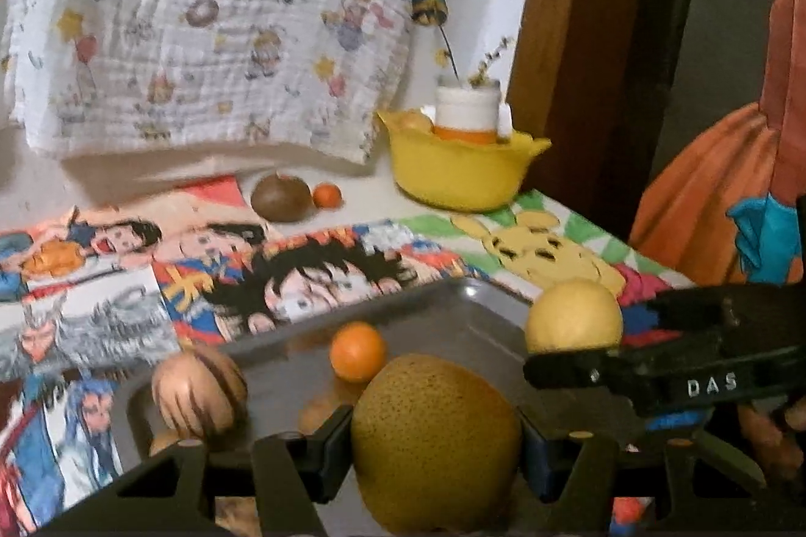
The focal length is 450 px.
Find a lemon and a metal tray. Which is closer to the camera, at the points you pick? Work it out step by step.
Lemon: at (577, 313), depth ≈ 22.1 cm
Metal tray: at (465, 321), depth ≈ 35.1 cm
Depths: 22.1 < 35.1
Closer to the camera: lemon
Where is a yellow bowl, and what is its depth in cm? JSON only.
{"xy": [452, 175], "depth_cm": 51.0}
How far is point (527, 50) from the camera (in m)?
0.583
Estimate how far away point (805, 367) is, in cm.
13.4
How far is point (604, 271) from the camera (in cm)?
48.9
